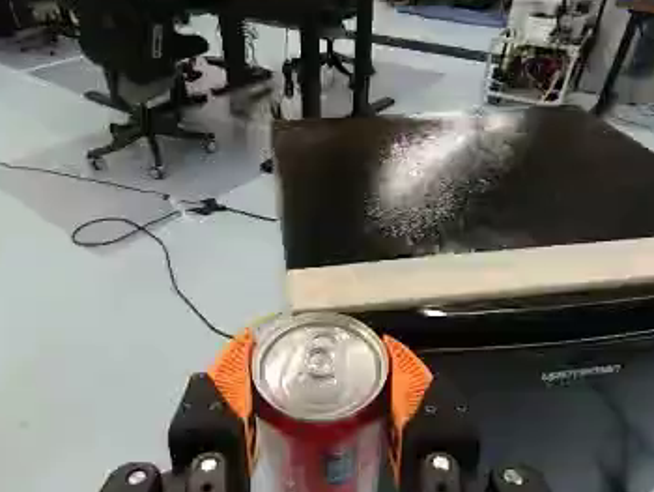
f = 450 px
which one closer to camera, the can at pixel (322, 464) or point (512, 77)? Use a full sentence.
Comparing the can at pixel (322, 464) and point (512, 77), the smaller distance from the camera belongs to the can at pixel (322, 464).
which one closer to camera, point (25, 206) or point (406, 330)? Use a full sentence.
Comparing point (25, 206) and point (406, 330), the smaller distance from the camera belongs to point (406, 330).
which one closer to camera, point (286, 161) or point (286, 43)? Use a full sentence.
Comparing point (286, 161) and point (286, 43), the smaller distance from the camera belongs to point (286, 161).
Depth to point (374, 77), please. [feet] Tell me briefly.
The photo places point (374, 77) at a depth of 11.1 ft.
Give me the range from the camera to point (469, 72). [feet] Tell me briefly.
The camera's distance to point (469, 72) comes out to 11.4 ft.
